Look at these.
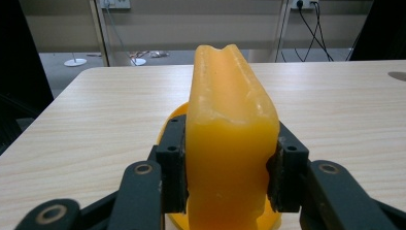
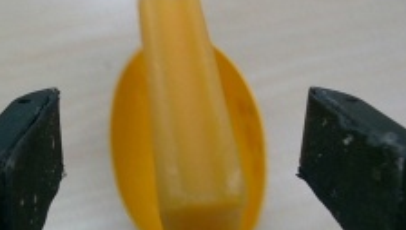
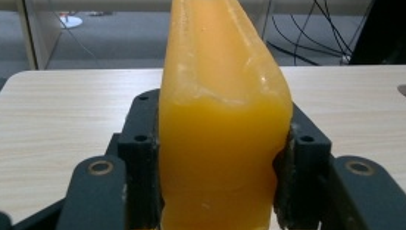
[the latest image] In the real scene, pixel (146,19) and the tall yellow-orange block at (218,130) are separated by 221 cm, point to point.
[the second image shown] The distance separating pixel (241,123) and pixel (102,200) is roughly 9 cm.
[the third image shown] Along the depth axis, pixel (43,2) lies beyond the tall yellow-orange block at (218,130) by 121 cm.
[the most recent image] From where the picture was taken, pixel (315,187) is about 8 cm away.
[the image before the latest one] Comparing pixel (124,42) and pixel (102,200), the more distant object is pixel (124,42).
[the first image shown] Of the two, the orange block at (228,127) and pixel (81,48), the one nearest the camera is the orange block at (228,127).
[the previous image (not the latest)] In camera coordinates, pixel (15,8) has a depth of 30 cm.
